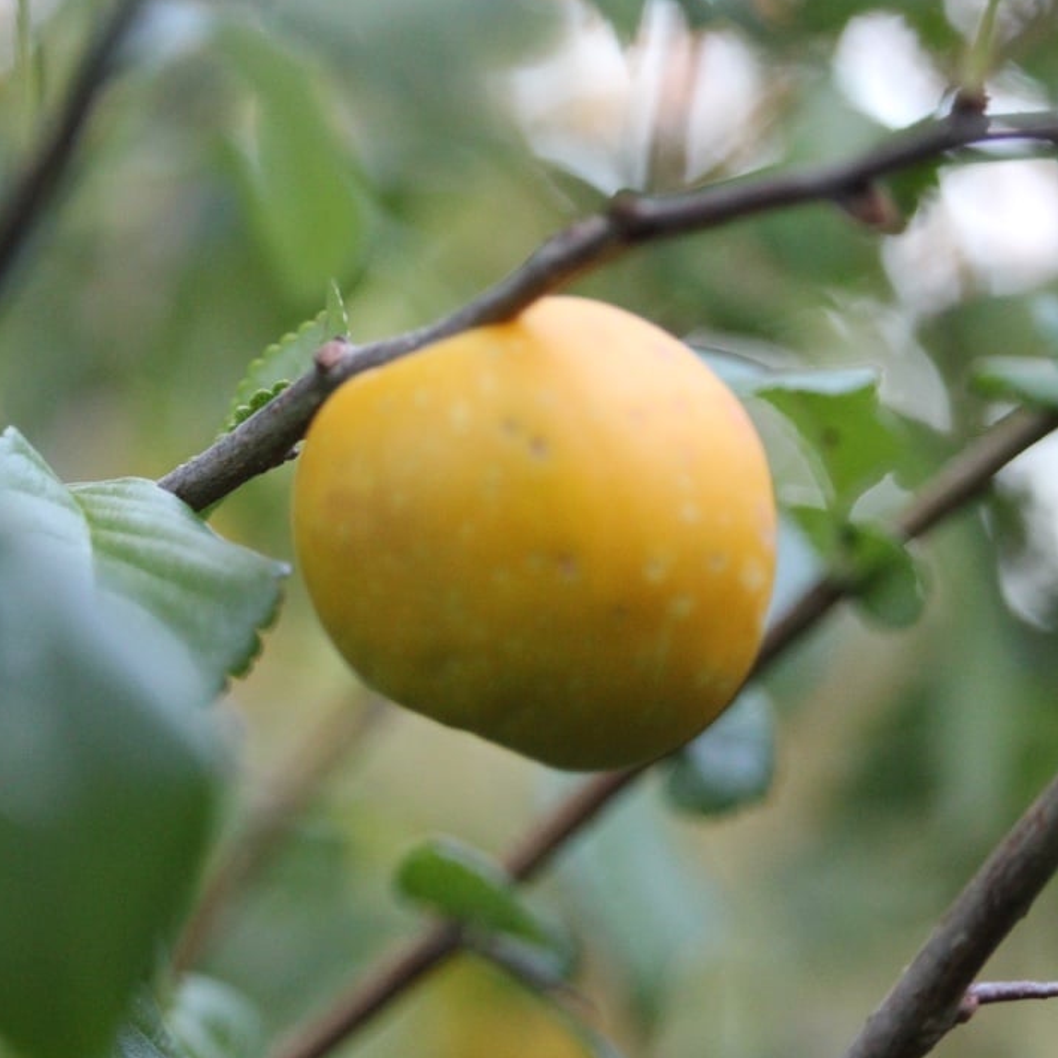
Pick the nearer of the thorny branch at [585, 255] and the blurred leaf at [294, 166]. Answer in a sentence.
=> The nearer to the camera, of the thorny branch at [585, 255] and the blurred leaf at [294, 166], is the thorny branch.
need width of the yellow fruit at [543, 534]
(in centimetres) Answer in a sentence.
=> The real width of the yellow fruit at [543, 534] is roughly 4 centimetres.
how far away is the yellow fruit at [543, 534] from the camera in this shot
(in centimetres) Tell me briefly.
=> The depth of the yellow fruit at [543, 534] is 20 centimetres.
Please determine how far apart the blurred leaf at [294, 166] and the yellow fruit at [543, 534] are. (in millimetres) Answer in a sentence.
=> Taking depth into account, the blurred leaf at [294, 166] and the yellow fruit at [543, 534] are 112 millimetres apart.
